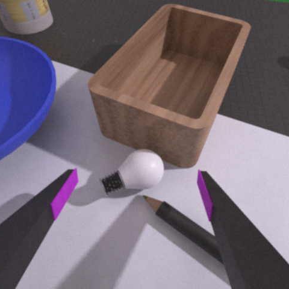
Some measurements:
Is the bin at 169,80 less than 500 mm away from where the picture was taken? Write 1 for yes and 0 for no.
1

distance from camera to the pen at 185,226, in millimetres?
138 mm

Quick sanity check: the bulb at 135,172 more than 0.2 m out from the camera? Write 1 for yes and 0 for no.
0

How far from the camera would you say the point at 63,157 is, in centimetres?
18.1 cm

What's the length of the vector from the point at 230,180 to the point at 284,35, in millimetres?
250 mm

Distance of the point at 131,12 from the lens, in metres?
0.323 m

